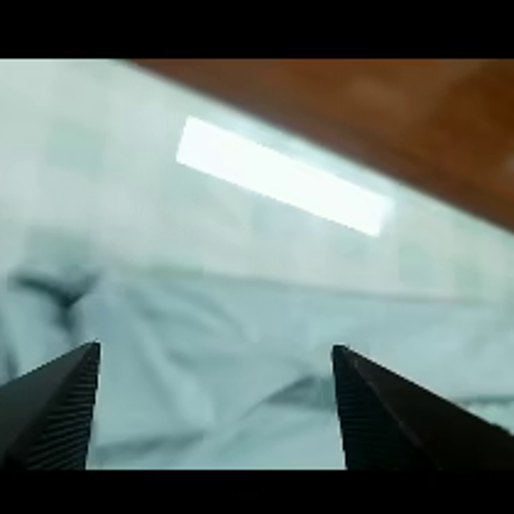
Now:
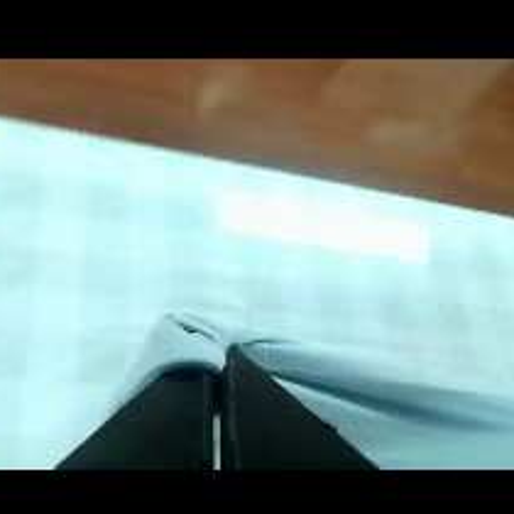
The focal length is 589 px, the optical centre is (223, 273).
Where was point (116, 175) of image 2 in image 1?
[92, 91]
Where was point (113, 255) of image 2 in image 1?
[69, 215]
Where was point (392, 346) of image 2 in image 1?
hidden
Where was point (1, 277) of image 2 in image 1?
out of view
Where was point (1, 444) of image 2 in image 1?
out of view
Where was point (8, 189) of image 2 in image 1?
out of view
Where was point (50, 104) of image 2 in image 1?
out of view
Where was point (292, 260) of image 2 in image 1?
[306, 257]
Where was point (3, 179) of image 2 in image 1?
out of view
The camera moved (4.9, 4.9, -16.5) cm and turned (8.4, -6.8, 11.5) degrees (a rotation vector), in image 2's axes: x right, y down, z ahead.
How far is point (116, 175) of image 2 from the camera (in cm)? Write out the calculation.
Match in image 1: (92, 91)
Lens distortion: small
Without the rotation = (92, 91) rotated by (-8.4, 6.8, -11.5) degrees = (143, 206)
Shift in y = 206 − 175 = 31 px
Pixels from centre = 206 − 273 = -67 px
Depth = (focal length × move down − pixels from centre × move ahead) ÷ shift = (589 × 4.9 − (-67) × (-16.5)) ÷ 31 = (2886.1 − 1105.5) ÷ 31 = 1780.6 ÷ 31 = 57.4 cm
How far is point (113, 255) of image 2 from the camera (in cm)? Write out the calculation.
Match in image 1: (69, 215)
Lens distortion: small
Without the rotation = (69, 215) rotated by (-8.4, 6.8, -11.5) degrees = (142, 326)
Shift in y = 326 − 255 = 71 px
Pixels from centre = 326 − 273 = 53 px
Depth = (focal length × move down − pixels from centre × move ahead) ÷ shift = (589 × 4.9 − 53 × (-16.5)) ÷ 71 = (2886.1 − (-874.5)) ÷ 71 = 3760.6 ÷ 71 = 53.0 cm
